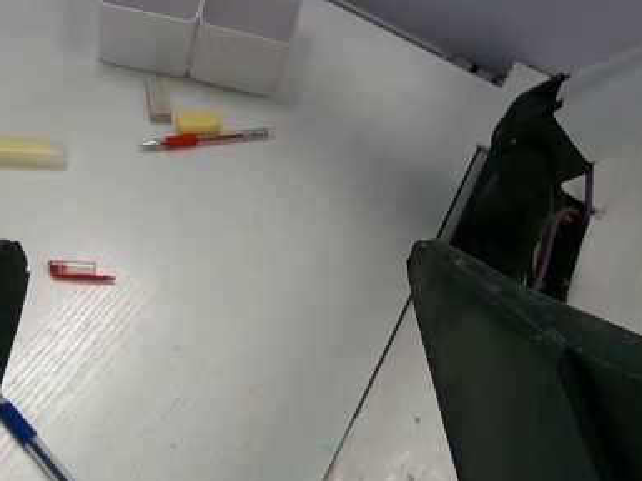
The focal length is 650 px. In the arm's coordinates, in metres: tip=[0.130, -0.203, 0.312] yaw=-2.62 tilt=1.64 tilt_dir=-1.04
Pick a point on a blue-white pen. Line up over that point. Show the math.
Blue-white pen: pixel (12, 420)
Going straight down, the gripper lands: below the picture
Offset right in the picture ~ -0.079 m
Offset up in the picture ~ 0.077 m
Picture right, in the arm's axes = (cos(yaw), sin(yaw)) = (cos(-2.62), sin(-2.62)) = (-0.867, -0.498)
Picture up, in the arm's axes = (-sin(yaw), cos(yaw)) = (0.498, -0.867)
Move = offset right * picture right + offset up * picture up = -0.079 * (-0.867, -0.498) + 0.077 * (0.498, -0.867) = (0.107, -0.027) m
New position = tip + move = (0.130, -0.203) + (0.107, -0.027) = (0.237, -0.230) m
Distance to move = sqrt(0.107**2 + (-0.027)**2) = 0.110 m
Already lined up (within 0.02 m)? 0.110 >= 0.02, so no
